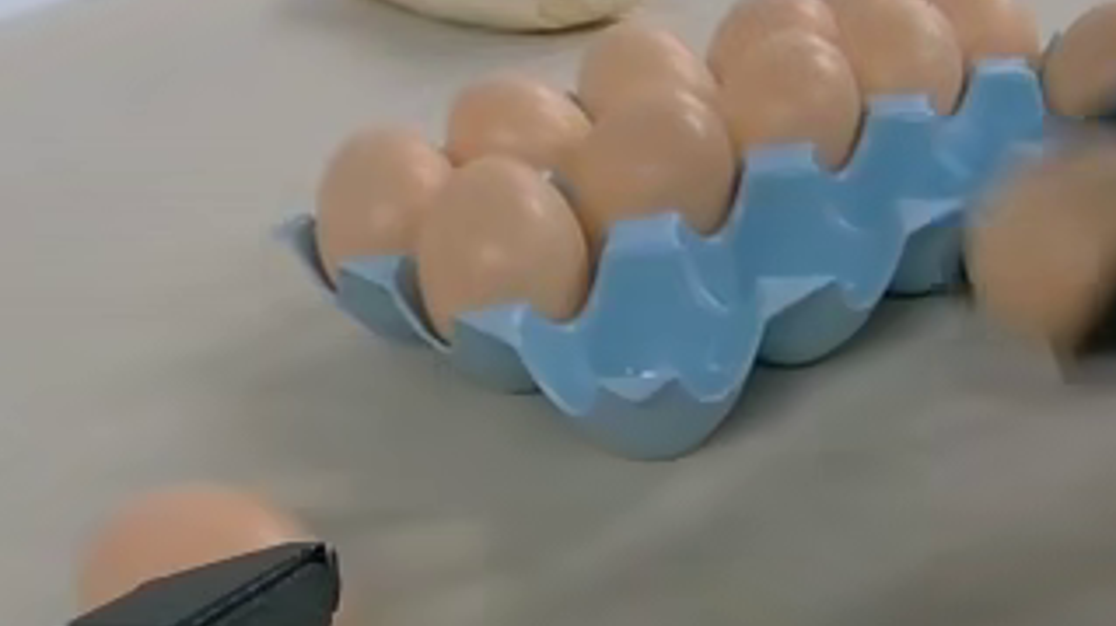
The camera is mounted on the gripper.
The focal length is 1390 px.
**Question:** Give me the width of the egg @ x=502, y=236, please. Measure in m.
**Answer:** 0.037

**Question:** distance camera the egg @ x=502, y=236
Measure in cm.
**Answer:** 30.4

